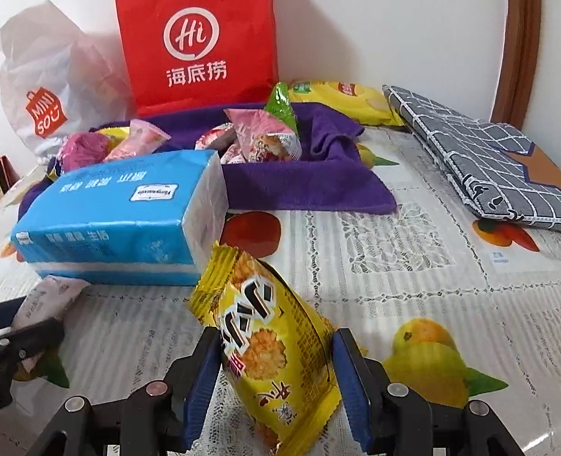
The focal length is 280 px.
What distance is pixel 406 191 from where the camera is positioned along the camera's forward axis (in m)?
0.245

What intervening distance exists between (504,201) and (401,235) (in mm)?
115

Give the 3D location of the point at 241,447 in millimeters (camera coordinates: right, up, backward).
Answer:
(-16, -90, -91)

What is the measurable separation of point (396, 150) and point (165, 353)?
0.321 metres

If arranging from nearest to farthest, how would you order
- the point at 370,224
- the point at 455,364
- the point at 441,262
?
the point at 455,364
the point at 441,262
the point at 370,224

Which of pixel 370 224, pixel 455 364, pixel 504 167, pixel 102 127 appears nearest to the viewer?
pixel 455 364

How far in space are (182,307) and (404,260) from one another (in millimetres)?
146

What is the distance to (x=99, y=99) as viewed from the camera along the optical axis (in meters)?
0.363

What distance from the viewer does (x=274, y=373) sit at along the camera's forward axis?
0.081 meters

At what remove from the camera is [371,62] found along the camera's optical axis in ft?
1.413

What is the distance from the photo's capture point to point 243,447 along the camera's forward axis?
0.300ft

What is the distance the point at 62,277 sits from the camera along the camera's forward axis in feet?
0.534

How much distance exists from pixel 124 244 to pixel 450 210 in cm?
25.1

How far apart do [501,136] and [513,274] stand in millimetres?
335

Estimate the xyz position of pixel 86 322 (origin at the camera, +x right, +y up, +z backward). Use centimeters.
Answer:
(-12.6, -5.7, -14.6)

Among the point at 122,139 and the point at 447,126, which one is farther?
the point at 447,126

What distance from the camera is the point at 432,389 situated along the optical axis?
10.8cm

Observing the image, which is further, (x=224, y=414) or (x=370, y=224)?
(x=370, y=224)

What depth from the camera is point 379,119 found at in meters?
0.385

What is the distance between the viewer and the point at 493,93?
0.420 m

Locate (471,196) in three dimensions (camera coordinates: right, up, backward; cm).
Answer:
(17.1, 3.3, -21.4)

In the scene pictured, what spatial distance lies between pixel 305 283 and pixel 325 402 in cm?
8.4

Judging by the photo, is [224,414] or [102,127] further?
[102,127]
